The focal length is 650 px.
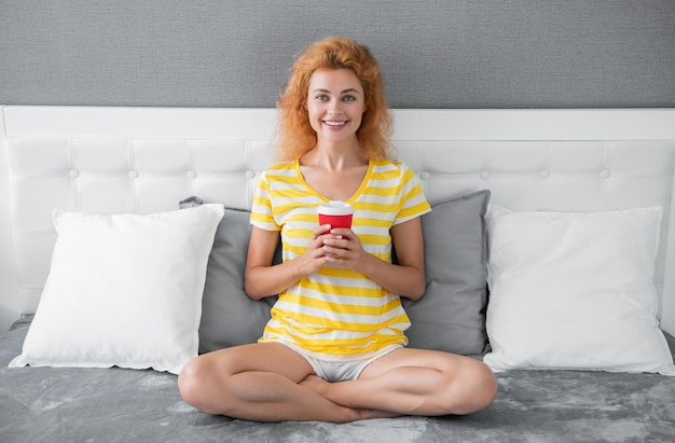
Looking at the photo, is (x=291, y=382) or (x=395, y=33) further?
(x=395, y=33)

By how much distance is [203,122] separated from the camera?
6.94 ft

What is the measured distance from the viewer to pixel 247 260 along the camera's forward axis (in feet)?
6.45

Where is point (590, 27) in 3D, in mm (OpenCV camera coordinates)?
(814, -625, 2105)

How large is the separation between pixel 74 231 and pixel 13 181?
403mm

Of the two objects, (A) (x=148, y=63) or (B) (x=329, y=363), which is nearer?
(B) (x=329, y=363)

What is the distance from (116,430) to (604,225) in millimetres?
1465

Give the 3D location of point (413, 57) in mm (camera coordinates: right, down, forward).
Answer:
(247, -532, 2123)

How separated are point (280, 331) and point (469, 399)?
0.57 meters

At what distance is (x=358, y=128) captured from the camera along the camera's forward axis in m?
2.01

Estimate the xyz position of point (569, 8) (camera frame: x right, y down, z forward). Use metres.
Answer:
(0.74, -0.68, 2.09)

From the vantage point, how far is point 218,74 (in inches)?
84.4

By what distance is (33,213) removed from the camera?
2168mm

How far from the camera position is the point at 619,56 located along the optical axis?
213 cm

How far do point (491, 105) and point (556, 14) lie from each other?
0.35m

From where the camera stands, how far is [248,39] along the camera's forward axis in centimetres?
212

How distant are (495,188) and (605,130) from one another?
396 millimetres

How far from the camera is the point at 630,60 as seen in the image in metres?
2.13

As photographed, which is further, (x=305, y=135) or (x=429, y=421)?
(x=305, y=135)

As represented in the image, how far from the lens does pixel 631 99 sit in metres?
2.16

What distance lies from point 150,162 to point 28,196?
1.40 feet
